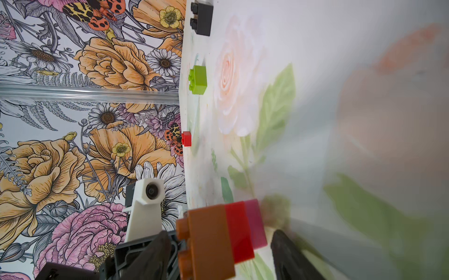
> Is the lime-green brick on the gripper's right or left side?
left
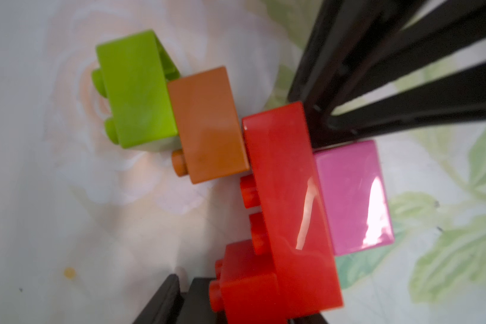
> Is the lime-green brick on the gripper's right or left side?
left
